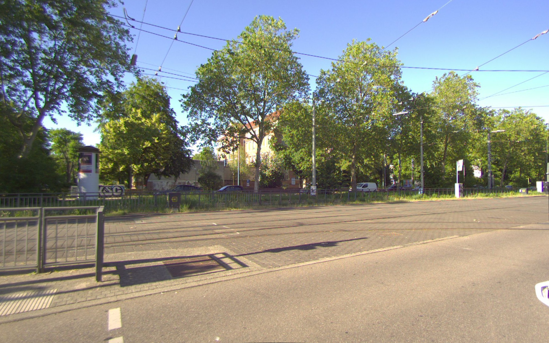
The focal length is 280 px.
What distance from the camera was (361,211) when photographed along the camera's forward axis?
1230 cm

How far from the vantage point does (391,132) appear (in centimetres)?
4563

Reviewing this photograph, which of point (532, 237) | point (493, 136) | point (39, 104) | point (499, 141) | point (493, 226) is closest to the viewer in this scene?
point (532, 237)

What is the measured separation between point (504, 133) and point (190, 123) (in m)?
59.4

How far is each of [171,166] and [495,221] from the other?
151ft

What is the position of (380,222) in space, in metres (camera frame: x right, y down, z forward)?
(3.42, 1.54, 9.27)

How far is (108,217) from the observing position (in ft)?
34.6

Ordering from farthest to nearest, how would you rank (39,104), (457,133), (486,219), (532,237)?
(457,133) > (39,104) > (486,219) > (532,237)

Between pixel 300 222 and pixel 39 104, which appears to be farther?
pixel 39 104

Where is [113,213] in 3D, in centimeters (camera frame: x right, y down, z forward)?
(-646, 152, 1117)

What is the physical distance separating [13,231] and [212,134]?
66.9 ft

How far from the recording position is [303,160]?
50.5m

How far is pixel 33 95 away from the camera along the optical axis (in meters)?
20.3

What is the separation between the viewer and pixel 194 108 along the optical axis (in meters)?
28.0

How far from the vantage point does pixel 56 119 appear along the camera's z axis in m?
23.6

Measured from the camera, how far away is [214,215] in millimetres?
11197

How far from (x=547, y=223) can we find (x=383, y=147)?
3062cm

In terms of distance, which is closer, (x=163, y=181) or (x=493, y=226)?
(x=493, y=226)

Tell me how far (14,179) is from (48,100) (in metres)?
6.54

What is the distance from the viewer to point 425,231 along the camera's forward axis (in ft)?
25.3

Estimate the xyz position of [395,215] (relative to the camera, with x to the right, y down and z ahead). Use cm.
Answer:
(474, 159, 1118)

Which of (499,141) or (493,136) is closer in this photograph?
(493,136)

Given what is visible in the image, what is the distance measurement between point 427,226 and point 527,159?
69.9 m
